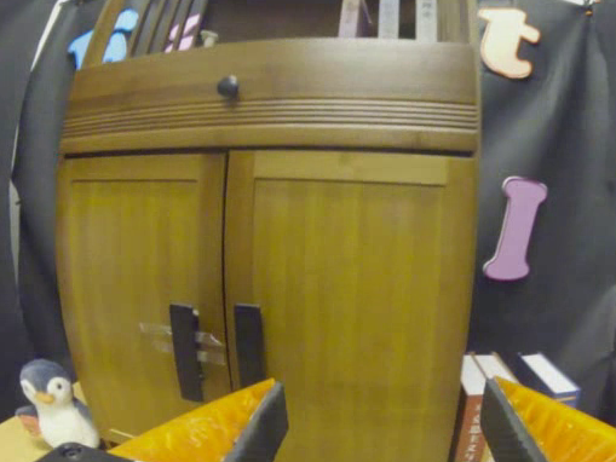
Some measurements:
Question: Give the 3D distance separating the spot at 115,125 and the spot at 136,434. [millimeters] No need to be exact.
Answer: 522

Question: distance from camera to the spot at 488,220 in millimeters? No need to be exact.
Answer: 913

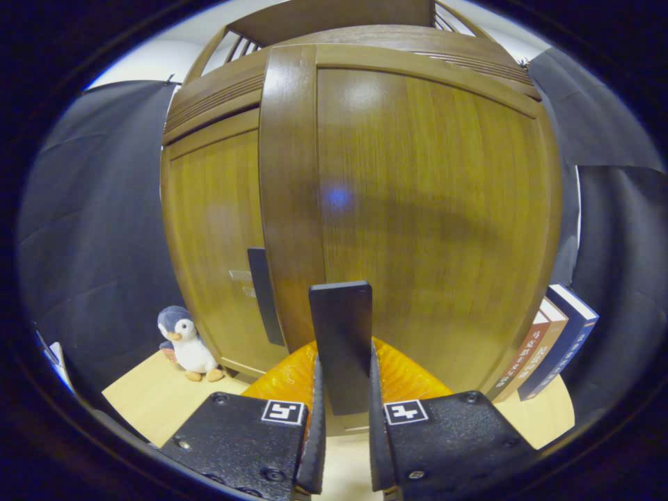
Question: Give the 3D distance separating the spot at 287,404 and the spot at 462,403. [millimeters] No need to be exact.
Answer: 69

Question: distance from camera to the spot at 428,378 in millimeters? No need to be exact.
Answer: 85

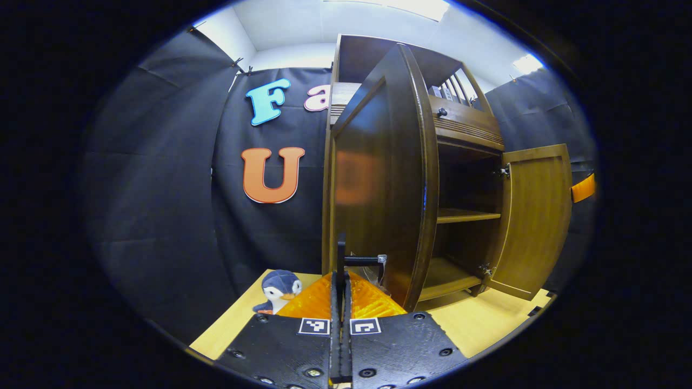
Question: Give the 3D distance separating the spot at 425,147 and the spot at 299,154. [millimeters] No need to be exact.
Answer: 722

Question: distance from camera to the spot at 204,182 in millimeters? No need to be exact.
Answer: 579

